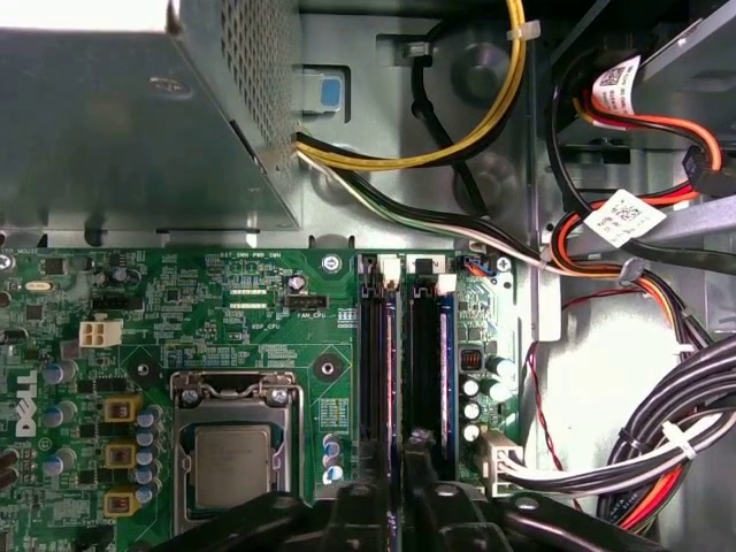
<question>What is the distance between the camera and point [415, 113] (cm)? Roughly is fine.</question>
<answer>Its depth is about 21 centimeters.</answer>
<question>Tell me the distance from the camera to the ram at [414, 381]. [cm] Roughly is fine.</question>
<answer>About 18 centimeters from the camera.</answer>
<question>Estimate the true distance between point [90, 183] and the ram at [414, 381]. [cm] Roughly is fine.</question>
<answer>Straight line: 13 centimeters.</answer>
<question>How much distance separates the camera from point [90, 183] (cm)? Roughly is fine.</question>
<answer>Estimated at 12 centimeters.</answer>
<question>So is point [44, 473] further from the camera than 7.6 centimeters, would you say?</question>
<answer>yes</answer>
<question>What distance separates point [457, 420] from the camera (cm)? Roughly is fine.</question>
<answer>It's about 17 centimeters away.</answer>
<question>From the camera, how far is point [514, 231] (cm)? Roughly is fine.</question>
<answer>21 centimeters from the camera.</answer>
<question>How far is point [608, 59] to point [44, 473] (cm)? Roughly is fine.</question>
<answer>I'd say 26 centimeters.</answer>
